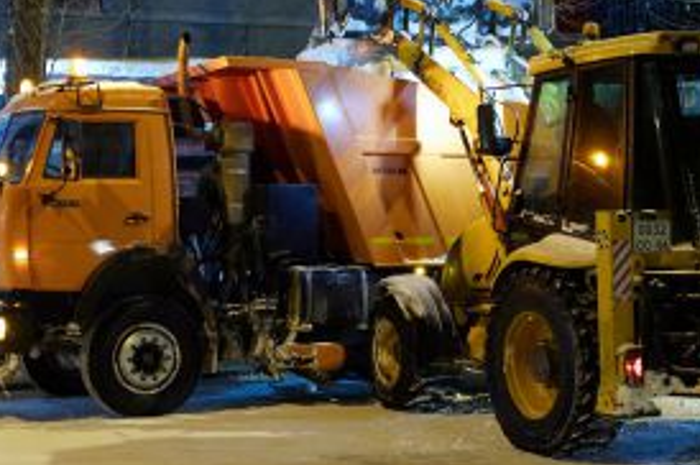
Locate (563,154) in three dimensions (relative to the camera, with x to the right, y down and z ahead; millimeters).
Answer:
(1619, -594, 12165)

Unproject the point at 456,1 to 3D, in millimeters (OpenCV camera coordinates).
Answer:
(1067, -2329, 16026)

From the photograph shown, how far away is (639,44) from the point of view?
11516mm

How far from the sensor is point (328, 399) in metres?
15.6

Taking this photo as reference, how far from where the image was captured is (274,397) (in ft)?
52.3

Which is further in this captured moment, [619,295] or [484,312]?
[484,312]

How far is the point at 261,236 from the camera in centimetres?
1470

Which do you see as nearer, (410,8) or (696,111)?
(696,111)

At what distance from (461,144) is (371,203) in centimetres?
105

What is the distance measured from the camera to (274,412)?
14705mm

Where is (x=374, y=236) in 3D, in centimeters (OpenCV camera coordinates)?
(22, 3, 1481)

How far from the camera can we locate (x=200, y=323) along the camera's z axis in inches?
566

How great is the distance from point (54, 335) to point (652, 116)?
569cm

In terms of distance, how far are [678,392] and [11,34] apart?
35.8 feet

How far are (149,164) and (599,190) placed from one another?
451 cm

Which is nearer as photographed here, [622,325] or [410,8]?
[622,325]

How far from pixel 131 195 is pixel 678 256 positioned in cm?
533

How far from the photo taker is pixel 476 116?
13.9 meters

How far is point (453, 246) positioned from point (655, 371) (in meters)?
3.62

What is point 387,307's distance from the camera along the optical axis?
1425 centimetres

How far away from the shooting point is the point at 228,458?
464 inches
